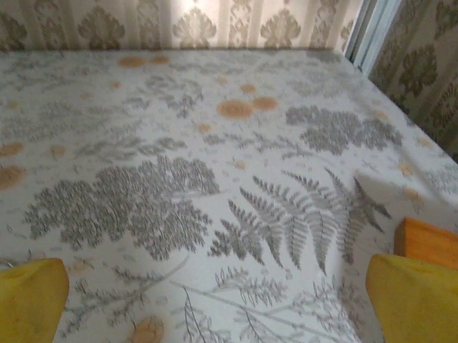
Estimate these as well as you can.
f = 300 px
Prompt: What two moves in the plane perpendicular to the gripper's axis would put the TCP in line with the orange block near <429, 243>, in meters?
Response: right by 0.153, then down by 0.072

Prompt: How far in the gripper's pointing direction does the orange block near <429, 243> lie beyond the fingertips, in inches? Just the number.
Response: 3.7

